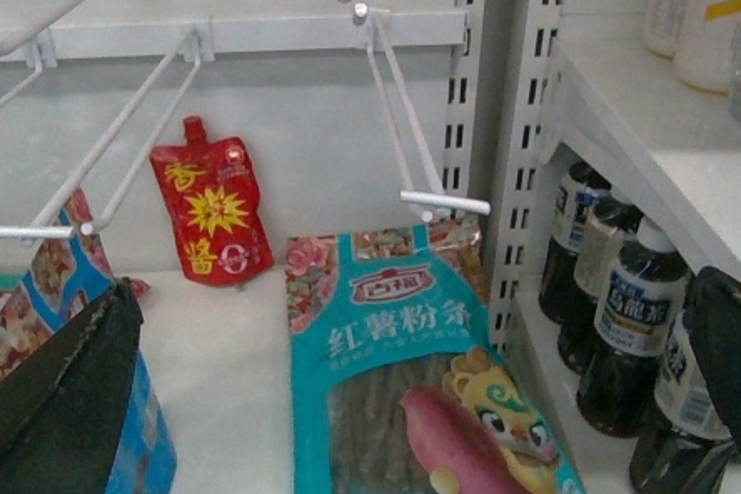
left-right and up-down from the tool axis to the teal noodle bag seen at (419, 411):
43 millimeters right / 328 millimeters down
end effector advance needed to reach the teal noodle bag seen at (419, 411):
246 millimeters
